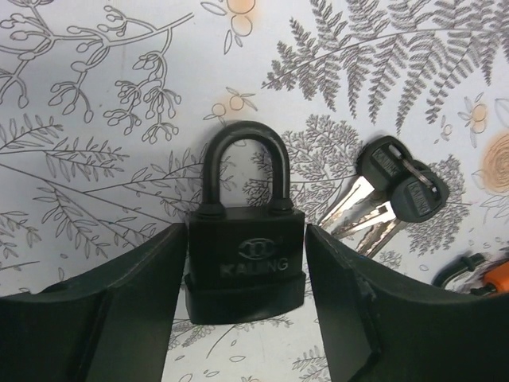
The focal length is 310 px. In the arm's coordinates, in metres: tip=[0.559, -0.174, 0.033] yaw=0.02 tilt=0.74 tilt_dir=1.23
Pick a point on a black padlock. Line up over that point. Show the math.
Black padlock: pixel (246, 278)
Going straight down, the gripper lands at: (245, 231)
Gap right in the image ≈ -0.004 m
Gap up in the image ≈ -0.015 m
Image right, in the arm's axes = (cos(yaw), sin(yaw)) = (cos(0.02), sin(0.02)) = (1.000, 0.020)
Image up, in the arm's axes = (-sin(yaw), cos(yaw)) = (-0.020, 1.000)
Move = gap right * image right + gap up * image up = -0.004 * (1.000, 0.020) + (-0.015) * (-0.020, 1.000) = (-0.004, -0.015) m
Target = tip + move = (0.559, -0.174) + (-0.004, -0.015) = (0.555, -0.189) m
Distance to move = sqrt((-0.004)^2 + (-0.015)^2) = 0.016 m
Lined up before the move (within 0.02 m)? 0.016 < 0.02, so yes
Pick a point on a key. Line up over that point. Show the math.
Key: pixel (380, 167)
Going straight down, the gripper lands at: (245, 231)
Gap right in the image ≈ 0.074 m
Gap up in the image ≈ 0.029 m
Image right, in the arm's axes = (cos(yaw), sin(yaw)) = (cos(0.02), sin(0.02)) = (1.000, 0.020)
Image up, in the arm's axes = (-sin(yaw), cos(yaw)) = (-0.020, 1.000)
Move = gap right * image right + gap up * image up = 0.074 * (1.000, 0.020) + 0.029 * (-0.020, 1.000) = (0.073, 0.030) m
Target = tip + move = (0.559, -0.174) + (0.073, 0.030) = (0.632, -0.144) m
Distance to move = sqrt(0.073^2 + 0.030^2) = 0.079 m
Lined up before the move (within 0.02 m)? 0.079 >= 0.02, so no
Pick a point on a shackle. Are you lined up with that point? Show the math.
Shackle: pixel (253, 130)
Going straight down, the gripper lands at: (245, 231)
Gap right in the image ≈ 0.004 m
Gap up in the image ≈ 0.047 m
Image right, in the arm's axes = (cos(yaw), sin(yaw)) = (cos(0.02), sin(0.02)) = (1.000, 0.020)
Image up, in the arm's axes = (-sin(yaw), cos(yaw)) = (-0.020, 1.000)
Move = gap right * image right + gap up * image up = 0.004 * (1.000, 0.020) + 0.047 * (-0.020, 1.000) = (0.003, 0.047) m
Target = tip + move = (0.559, -0.174) + (0.003, 0.047) = (0.562, -0.127) m
Distance to move = sqrt(0.003^2 + 0.047^2) = 0.047 m
Lined up (within 0.02 m)? 0.047 >= 0.02, so no
